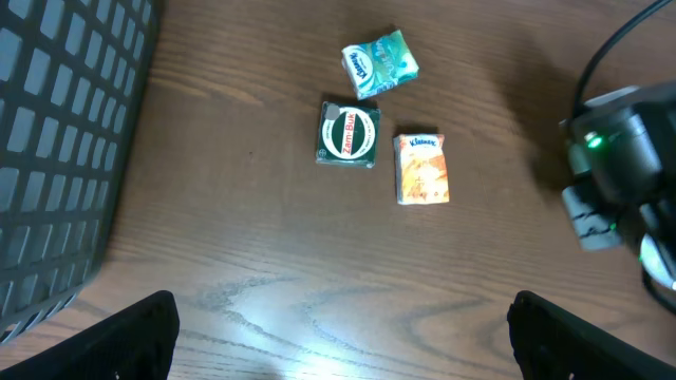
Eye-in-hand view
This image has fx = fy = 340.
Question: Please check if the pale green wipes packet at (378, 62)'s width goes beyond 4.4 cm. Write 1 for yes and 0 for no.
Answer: 1

